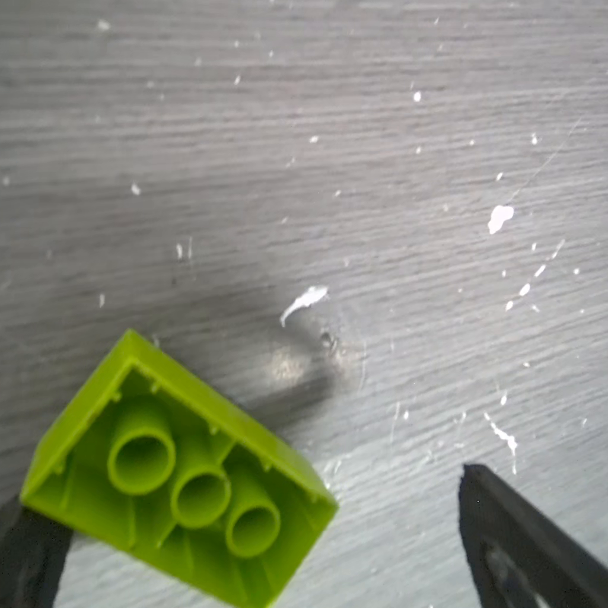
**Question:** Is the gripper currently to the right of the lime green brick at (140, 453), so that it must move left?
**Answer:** Yes.

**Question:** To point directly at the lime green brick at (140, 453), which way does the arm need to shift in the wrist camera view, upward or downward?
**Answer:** up

